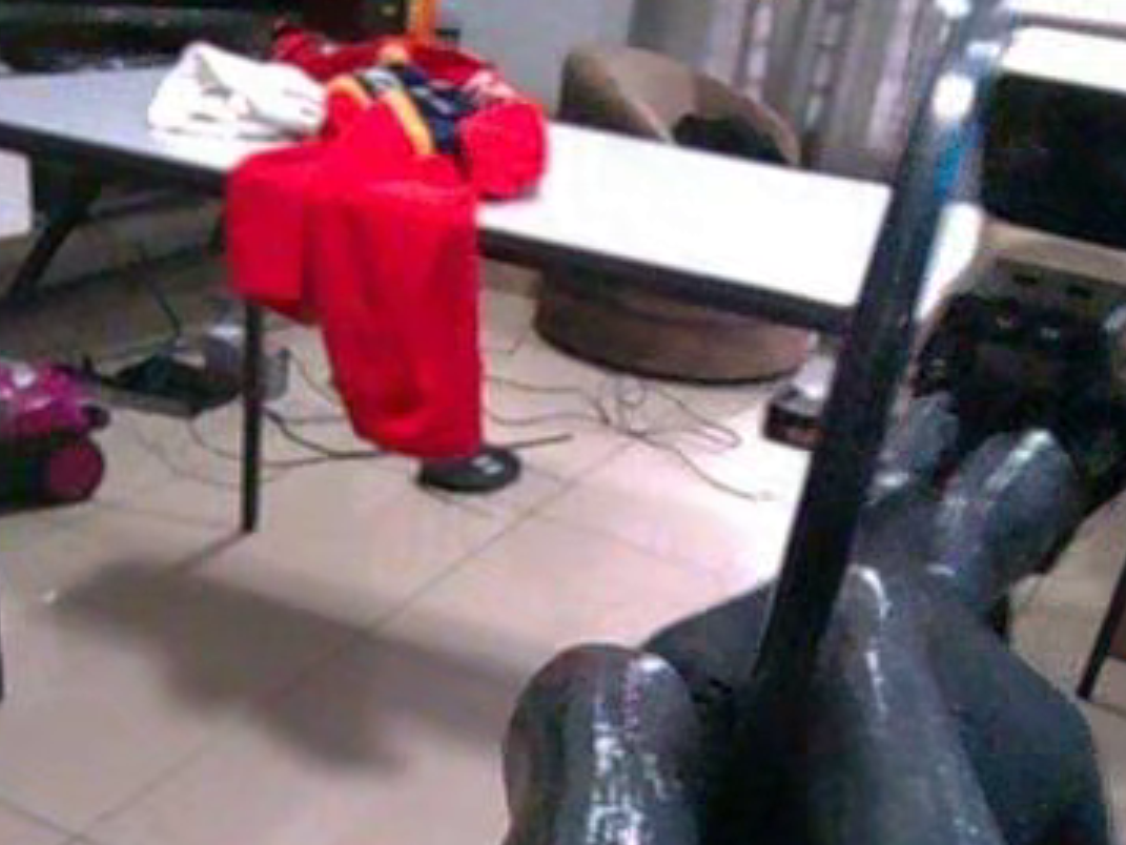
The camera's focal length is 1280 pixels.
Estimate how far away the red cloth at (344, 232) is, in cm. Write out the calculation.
Actual size ≈ 21.4 cm
Edge pixels: (227, 206), (473, 261)
Apparent size = sqrt((473 - 227)^2 + (261 - 206)^2) = 252 px
Depth = focal length * actual size / apparent size = 1280 * 21.4 / 252 = 108.7 cm
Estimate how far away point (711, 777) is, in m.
0.08
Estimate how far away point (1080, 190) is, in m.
0.23
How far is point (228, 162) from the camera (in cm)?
108.1
